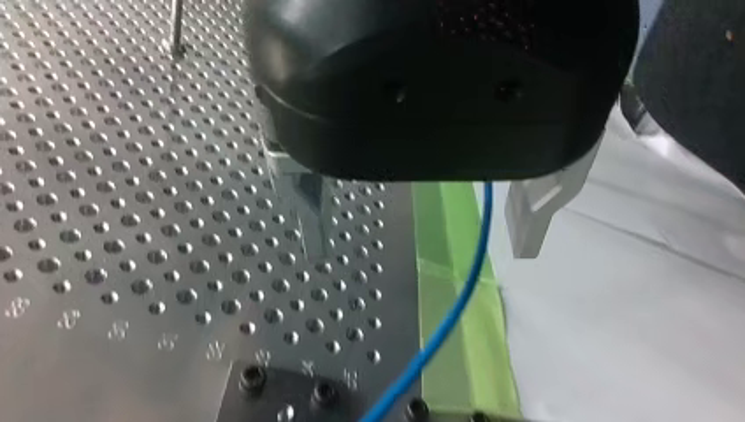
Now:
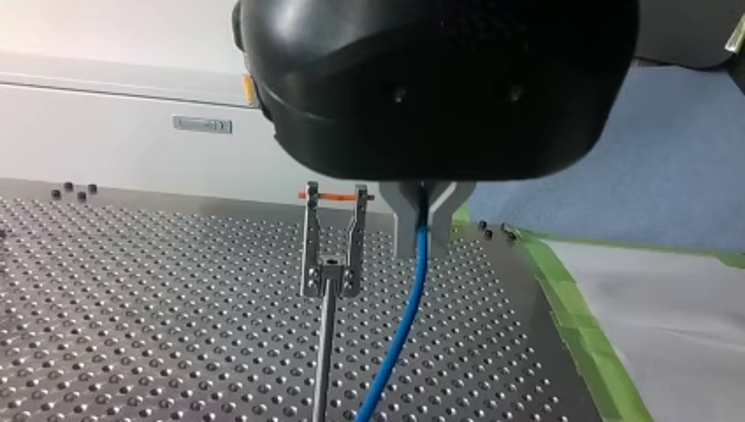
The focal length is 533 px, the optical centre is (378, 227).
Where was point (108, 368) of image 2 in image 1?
out of view
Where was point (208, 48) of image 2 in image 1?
out of view
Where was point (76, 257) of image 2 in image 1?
out of view
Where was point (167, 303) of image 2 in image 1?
out of view
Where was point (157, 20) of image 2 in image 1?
out of view
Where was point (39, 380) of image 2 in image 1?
out of view
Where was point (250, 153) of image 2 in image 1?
out of view
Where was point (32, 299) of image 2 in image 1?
out of view
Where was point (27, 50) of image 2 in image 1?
out of view
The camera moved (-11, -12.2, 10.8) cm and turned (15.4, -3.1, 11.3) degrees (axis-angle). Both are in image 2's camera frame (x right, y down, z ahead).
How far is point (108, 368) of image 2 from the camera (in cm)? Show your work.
Same point in image 1: out of view, so can't triangulate
Depth by eye ≈ 37.7 cm
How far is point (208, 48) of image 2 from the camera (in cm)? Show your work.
Same point in image 1: out of view, so can't triangulate
Depth by eye ≈ 126.2 cm
